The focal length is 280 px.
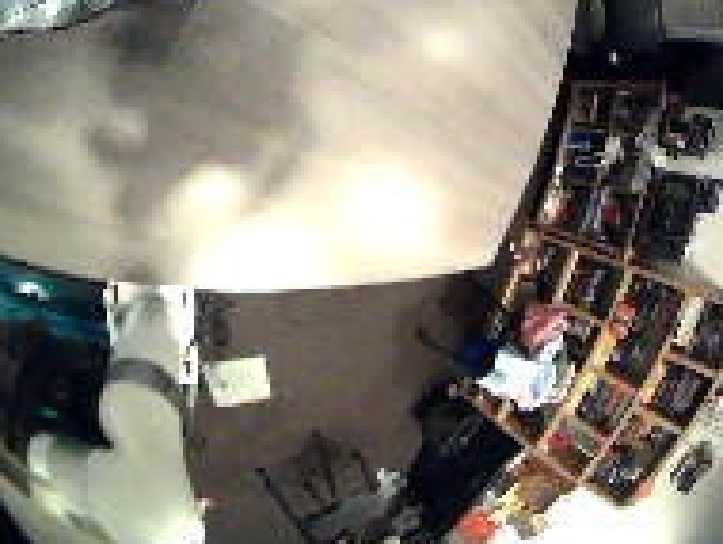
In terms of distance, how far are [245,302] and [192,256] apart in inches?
37.05

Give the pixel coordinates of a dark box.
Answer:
(702, 28)

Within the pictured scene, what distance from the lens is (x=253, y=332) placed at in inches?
49.81

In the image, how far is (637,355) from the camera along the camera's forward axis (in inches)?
51.06

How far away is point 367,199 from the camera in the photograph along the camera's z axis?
0.37 metres

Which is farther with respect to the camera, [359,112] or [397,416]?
[397,416]

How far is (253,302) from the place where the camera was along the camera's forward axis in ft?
3.96

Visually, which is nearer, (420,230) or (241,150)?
(241,150)

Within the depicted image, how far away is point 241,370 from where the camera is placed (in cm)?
131.1

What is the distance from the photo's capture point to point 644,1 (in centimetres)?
45.8

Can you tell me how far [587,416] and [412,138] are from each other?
7.199ft

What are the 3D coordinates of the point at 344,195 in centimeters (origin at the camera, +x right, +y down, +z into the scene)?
(-2.3, -9.3, 35.1)

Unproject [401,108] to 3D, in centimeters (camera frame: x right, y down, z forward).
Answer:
(4.6, -20.9, 32.6)

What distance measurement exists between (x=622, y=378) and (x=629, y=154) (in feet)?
5.04

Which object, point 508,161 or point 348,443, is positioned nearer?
point 508,161

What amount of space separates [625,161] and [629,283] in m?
0.88

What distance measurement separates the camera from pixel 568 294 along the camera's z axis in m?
1.69

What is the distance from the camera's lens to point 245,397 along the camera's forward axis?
137.9cm
